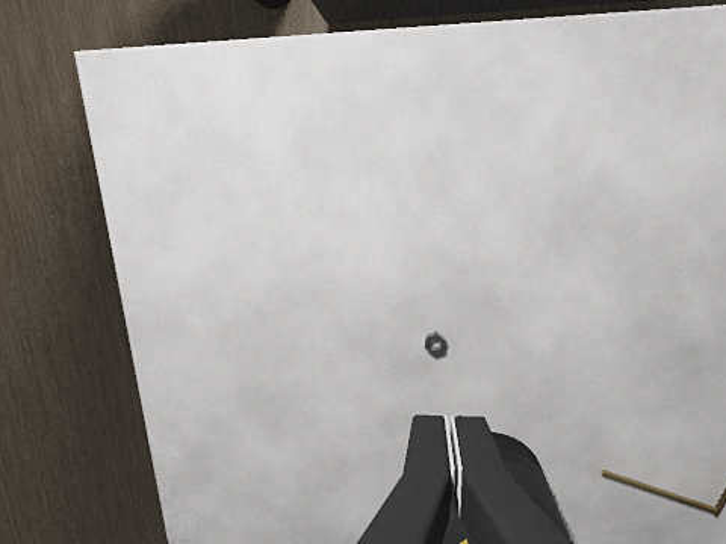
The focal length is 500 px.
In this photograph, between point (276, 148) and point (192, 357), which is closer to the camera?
point (276, 148)

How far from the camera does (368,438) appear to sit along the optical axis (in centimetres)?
27.1

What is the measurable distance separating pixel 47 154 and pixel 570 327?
118.9 cm

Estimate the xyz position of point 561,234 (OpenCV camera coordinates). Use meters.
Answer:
(0.096, -0.018, 0.236)

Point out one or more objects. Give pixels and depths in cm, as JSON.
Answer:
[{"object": "hex key", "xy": [676, 497], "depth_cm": 25.6}, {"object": "nut", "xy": [434, 336], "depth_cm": 24.9}]

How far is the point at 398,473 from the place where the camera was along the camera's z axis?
274 mm

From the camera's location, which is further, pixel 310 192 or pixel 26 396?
pixel 26 396

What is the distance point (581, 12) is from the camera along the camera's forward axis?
93.7 centimetres

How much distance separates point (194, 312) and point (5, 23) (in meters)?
1.136

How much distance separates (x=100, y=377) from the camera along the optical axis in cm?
122.2

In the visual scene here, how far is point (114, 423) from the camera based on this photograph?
4.087ft

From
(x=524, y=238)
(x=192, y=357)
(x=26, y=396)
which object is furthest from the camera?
(x=26, y=396)

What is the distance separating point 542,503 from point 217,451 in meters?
0.171

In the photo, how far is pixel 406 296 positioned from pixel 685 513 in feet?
0.641

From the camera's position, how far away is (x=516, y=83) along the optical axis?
0.735 feet

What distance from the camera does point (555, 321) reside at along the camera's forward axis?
24.6 cm

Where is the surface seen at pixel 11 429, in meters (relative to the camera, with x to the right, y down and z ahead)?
(-0.829, 0.375, 1.278)

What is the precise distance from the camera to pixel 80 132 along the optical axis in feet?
3.608
